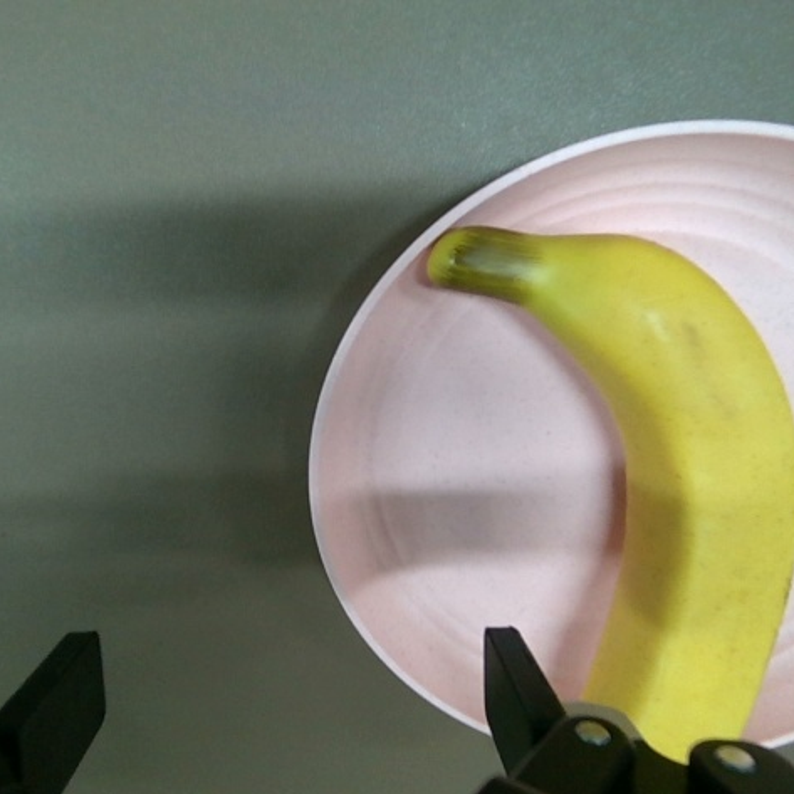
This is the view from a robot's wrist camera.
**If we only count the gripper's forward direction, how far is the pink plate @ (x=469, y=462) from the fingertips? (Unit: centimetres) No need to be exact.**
Approximately 5 centimetres

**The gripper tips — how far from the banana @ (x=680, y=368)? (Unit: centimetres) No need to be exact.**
Approximately 12 centimetres

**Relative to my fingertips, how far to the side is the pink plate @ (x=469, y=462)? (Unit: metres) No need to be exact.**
Right: 0.05 metres

